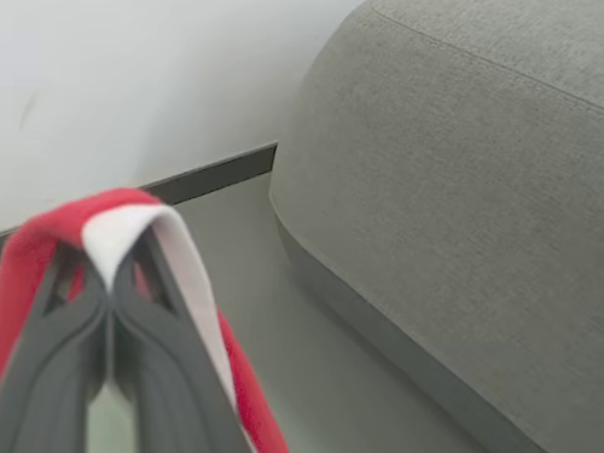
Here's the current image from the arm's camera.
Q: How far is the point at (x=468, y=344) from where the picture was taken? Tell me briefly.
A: The camera depth at the point at (x=468, y=344) is 50.6 cm.
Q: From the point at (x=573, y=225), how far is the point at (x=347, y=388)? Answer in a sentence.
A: The segment joining the point at (x=573, y=225) and the point at (x=347, y=388) has a length of 29.5 cm.
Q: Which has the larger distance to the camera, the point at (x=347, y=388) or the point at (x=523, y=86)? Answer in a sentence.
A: Of the point at (x=347, y=388) and the point at (x=523, y=86), the one farther from the camera is the point at (x=347, y=388).
